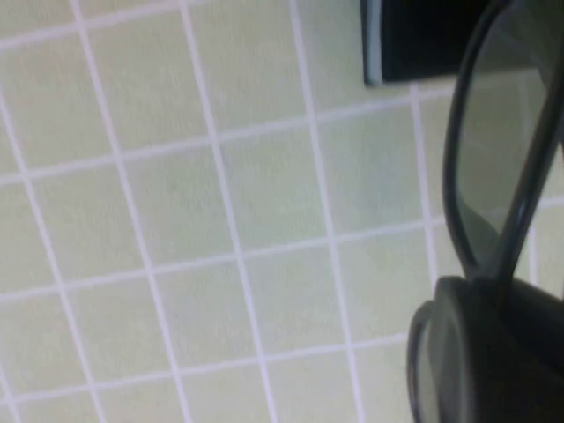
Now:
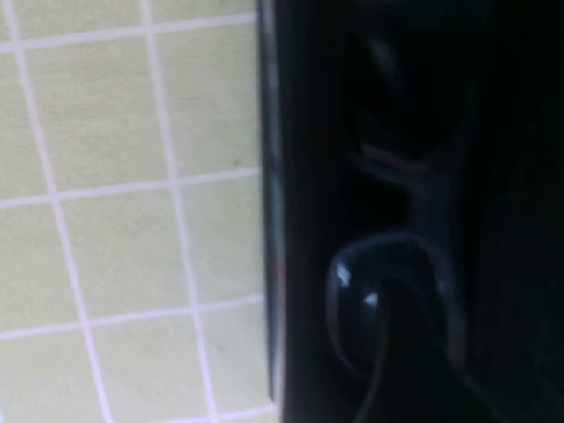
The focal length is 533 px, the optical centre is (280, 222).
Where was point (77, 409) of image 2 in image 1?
[175, 108]
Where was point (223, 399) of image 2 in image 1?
[313, 95]
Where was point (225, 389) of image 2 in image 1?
[315, 83]
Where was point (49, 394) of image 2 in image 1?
[148, 90]
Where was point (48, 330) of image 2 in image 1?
[144, 15]
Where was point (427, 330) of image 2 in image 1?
on the gripper
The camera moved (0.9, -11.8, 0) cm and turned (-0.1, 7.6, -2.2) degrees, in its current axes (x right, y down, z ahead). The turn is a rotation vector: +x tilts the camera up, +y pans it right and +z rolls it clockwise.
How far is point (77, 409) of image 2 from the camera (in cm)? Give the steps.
In image 1: (175, 108)
Lens distortion: small
With the camera's turn undone = (175, 108) rotated by (0.1, -7.6, 2.2) degrees = (104, 97)
Shift in y = 97 - 409 = -312 px
Pixels from centre = 97 - 222 = -125 px
Depth = (focal length · move down - pixels from centre · move ahead) / shift = (533 · (-11.8) - (-125) · 0) / (-312) = (-6289.4 - 0) / (-312) = -6289.4 / (-312) = 20.2 cm
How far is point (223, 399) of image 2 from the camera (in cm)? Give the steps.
In image 1: (313, 95)
Lens distortion: small
With the camera's turn undone = (313, 95) rotated by (0.1, -7.6, 2.2) degrees = (247, 94)
Shift in y = 94 - 399 = -305 px
Pixels from centre = 94 - 222 = -128 px
Depth = (focal length · move down - pixels from centre · move ahead) / shift = (533 · (-11.8) - (-128) · 0) / (-305) = (-6289.4 - 0) / (-305) = -6289.4 / (-305) = 20.6 cm
